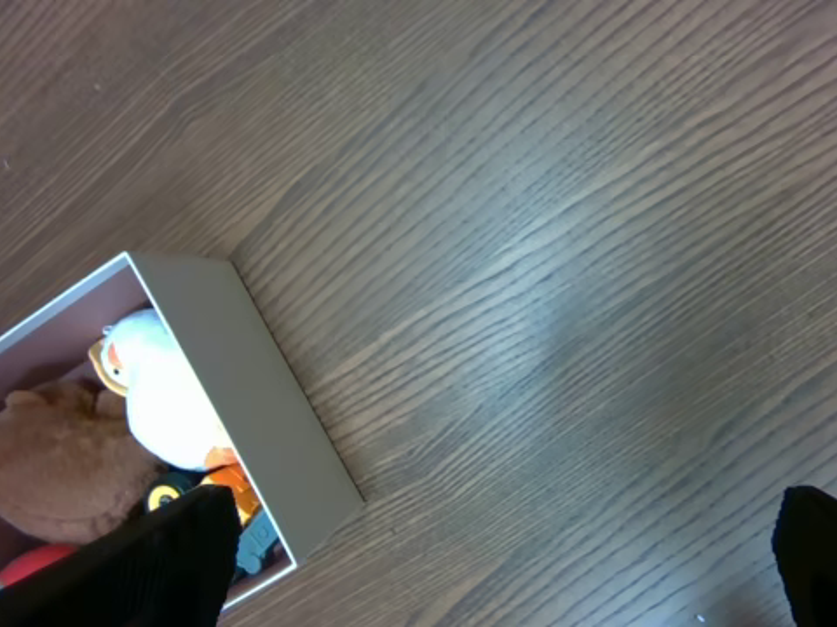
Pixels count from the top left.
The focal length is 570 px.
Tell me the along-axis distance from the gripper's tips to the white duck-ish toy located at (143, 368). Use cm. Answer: Roughly 20.8 cm
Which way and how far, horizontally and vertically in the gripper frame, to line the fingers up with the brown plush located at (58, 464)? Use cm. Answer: Left: 25.6 cm, down: 14.4 cm
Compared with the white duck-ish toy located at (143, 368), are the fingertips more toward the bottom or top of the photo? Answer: Bottom
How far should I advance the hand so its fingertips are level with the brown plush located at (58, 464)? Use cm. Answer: Roughly 18.5 cm
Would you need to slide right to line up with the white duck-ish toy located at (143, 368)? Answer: No
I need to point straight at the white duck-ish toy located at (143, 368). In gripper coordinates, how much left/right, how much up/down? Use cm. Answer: Left: 20.5 cm, down: 9.3 cm
